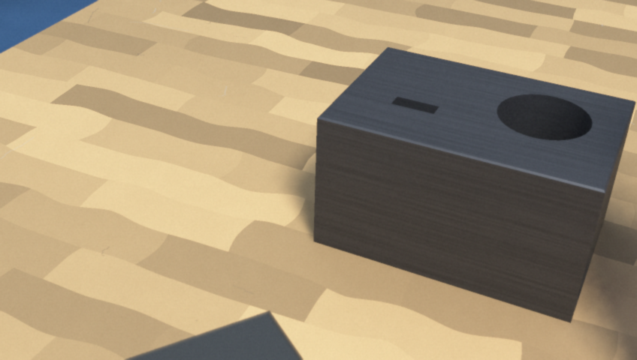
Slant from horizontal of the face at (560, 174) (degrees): 1°
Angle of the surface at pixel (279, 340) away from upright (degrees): 89°
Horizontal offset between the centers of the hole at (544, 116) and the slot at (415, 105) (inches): 1.4 in
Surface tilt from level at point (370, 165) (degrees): 90°
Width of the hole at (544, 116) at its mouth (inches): 1.0 in
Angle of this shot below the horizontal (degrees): 34°
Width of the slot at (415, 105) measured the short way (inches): 0.2 in
